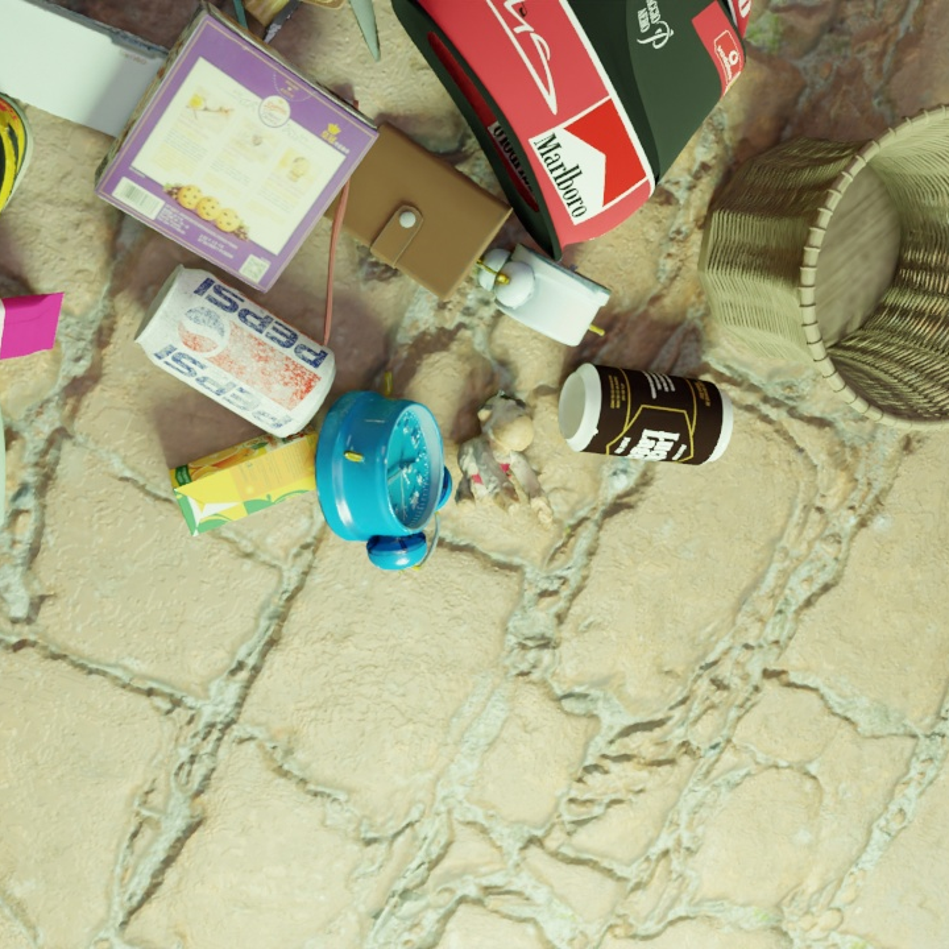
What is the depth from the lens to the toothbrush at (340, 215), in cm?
90.2
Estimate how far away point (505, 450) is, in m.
0.94
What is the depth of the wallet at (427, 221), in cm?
90.7
